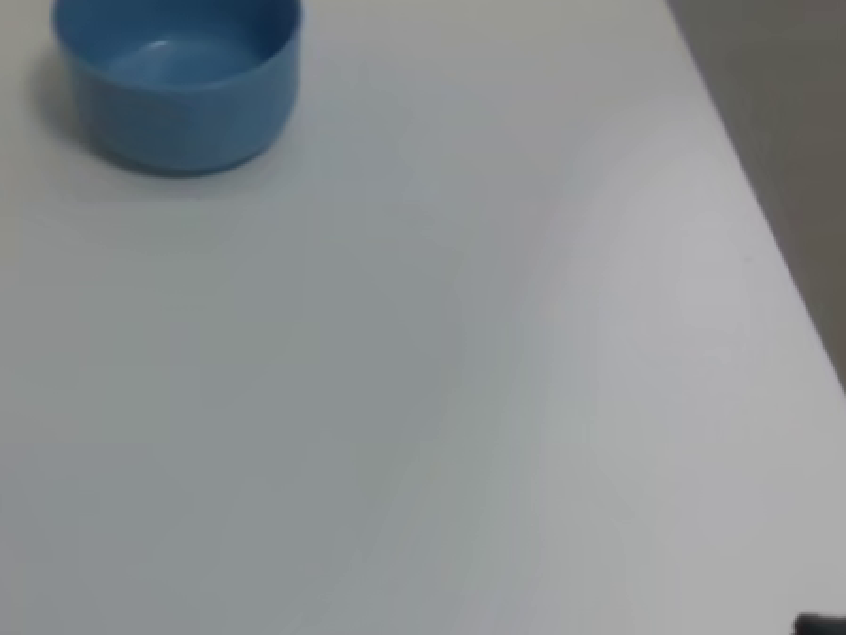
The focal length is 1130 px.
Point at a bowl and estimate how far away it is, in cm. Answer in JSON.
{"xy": [176, 53], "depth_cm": 56.7}
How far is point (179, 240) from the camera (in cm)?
50.4
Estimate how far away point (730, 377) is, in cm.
46.4
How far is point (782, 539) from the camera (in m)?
0.420
